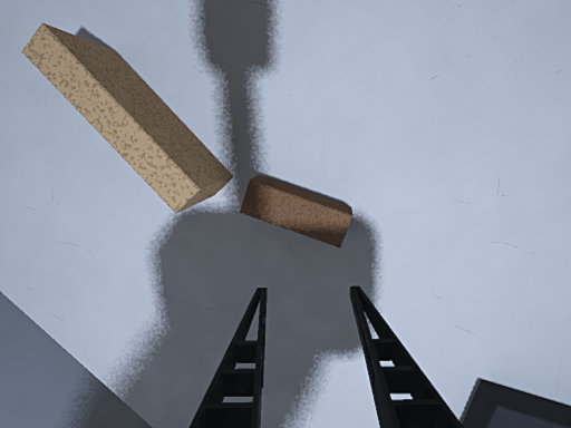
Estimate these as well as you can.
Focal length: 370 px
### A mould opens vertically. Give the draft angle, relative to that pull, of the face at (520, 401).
About 0 deg.

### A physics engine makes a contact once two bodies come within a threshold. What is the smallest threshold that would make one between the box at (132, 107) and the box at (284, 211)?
About 1.4 cm.

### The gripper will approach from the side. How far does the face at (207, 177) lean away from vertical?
About 0 deg.

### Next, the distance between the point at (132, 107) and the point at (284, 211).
About 8.7 cm.

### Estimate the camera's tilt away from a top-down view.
About 14 deg.

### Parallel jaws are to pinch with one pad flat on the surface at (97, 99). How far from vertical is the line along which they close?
About 0 deg.

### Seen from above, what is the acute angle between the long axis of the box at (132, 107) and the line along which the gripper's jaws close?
About 47 deg.

